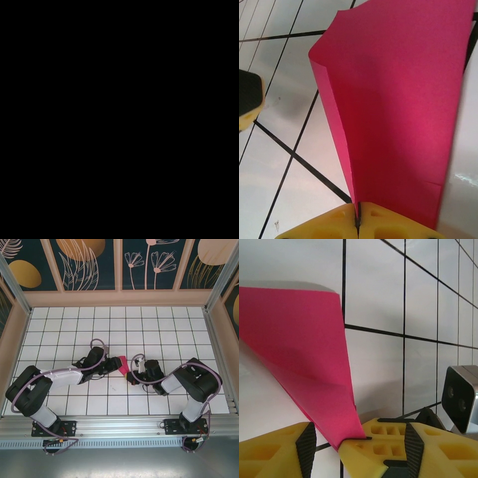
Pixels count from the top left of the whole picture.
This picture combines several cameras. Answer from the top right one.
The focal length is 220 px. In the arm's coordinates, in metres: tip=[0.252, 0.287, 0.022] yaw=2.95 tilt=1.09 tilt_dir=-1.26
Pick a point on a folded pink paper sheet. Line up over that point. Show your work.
Folded pink paper sheet: pixel (398, 99)
Where the gripper would land: (376, 216)
Error right in the image ≈ 0.021 m
Error up in the image ≈ 0.052 m
Image right, in the arm's axes = (cos(yaw), sin(yaw)) = (cos(2.95), sin(2.95)) = (-0.982, 0.190)
Image up, in the arm's axes = (-sin(yaw), cos(yaw)) = (-0.190, -0.982)
Move = error right × image right + error up × image up = 0.021 × (-0.982, 0.190) + 0.052 × (-0.190, -0.982) = (-0.031, -0.047) m
Target = tip + move = (0.252, 0.287) + (-0.031, -0.047) = (0.221, 0.240) m
Length of the move = √((-0.031)² + (-0.047)²) = 0.056 m
Lined up before the move (within 0.02 m)? 0.056 ≥ 0.02, so no
